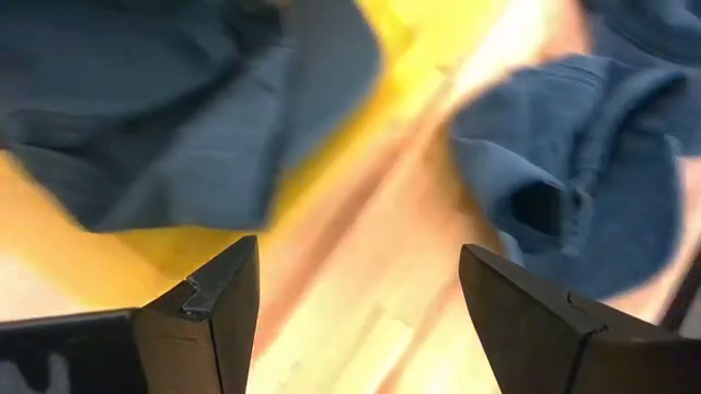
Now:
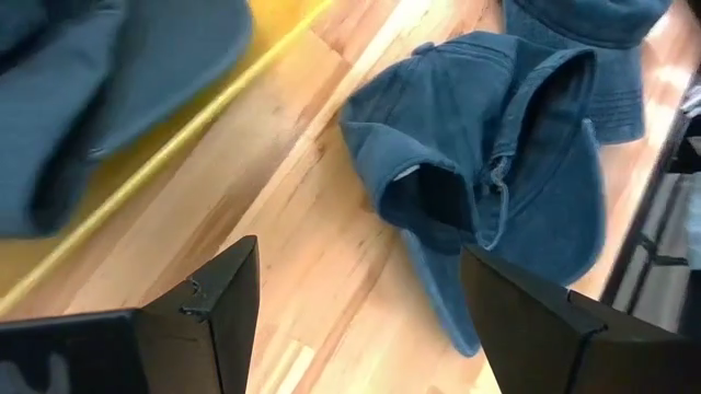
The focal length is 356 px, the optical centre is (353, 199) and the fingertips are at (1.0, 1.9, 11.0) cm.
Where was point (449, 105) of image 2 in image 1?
[542, 123]
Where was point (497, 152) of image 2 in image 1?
[581, 165]
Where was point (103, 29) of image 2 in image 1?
[278, 61]
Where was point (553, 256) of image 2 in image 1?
[628, 262]
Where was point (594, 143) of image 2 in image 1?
[676, 157]
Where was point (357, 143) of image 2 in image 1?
[467, 157]
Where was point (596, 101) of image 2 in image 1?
[686, 118]
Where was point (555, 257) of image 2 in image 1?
[630, 263]
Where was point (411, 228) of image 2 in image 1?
[509, 231]
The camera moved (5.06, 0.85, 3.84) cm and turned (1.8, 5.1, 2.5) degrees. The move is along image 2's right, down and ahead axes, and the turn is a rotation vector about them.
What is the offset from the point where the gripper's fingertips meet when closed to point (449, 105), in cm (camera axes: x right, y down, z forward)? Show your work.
Match in image 1: (542, 123)
Lens distortion: small
Without the rotation = (542, 123) rotated by (-1.8, -5.1, -2.5) degrees = (499, 130)
Shift in x = 499 - 449 = 50 px
Pixels from centre = 499 - 353 = 146 px
Depth = (focal length · move right - pixels from centre · move ahead) / shift = (356 · 5.06 - 146 · 3.84) / 50 = (1801.36 - 560.64) / 50 = 1240.72 / 50 = 24.8 cm
Right of the camera = (x - centre x) · depth / focal length = (449 - 353) · 24.8 / 356 = 6.7 cm
Down from the camera = (y - centre y) · depth / focal length = (105 - 199) · 24.8 / 356 = -6.5 cm
From the fingertips = (right, down, depth) - fingertips = (6.7, -6.5, 24.8) - (1.0, 1.9, 11.0) = (5.7, -8.4, 13.8) cm
Is that point where the fingertips would close? no
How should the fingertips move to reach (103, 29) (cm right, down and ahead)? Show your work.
Match in image 1: (278, 61)
Lens distortion: small
Without the rotation = (278, 61) rotated by (-1.8, -5.1, -2.5) degrees = (239, 75)
Shift in x = 239 - 103 = 136 px
Pixels from centre = 239 - 353 = -114 px
Depth = (focal length · move right - pixels from centre · move ahead) / shift = (356 · 5.06 - (-114) · 3.84) / 136 = (1801.36 - (-437.76)) / 136 = 2239.12 / 136 = 16.5 cm
Right of the camera ≈ -11.8 cm
Down from the camera ≈ -8.1 cm
From the fingertips = (right, down, depth) - fingertips = (-11.8, -8.1, 16.5) - (1.0, 1.9, 11.0) = (-12.8, -10.0, 5.5) cm
Is that point where the fingertips would close? no
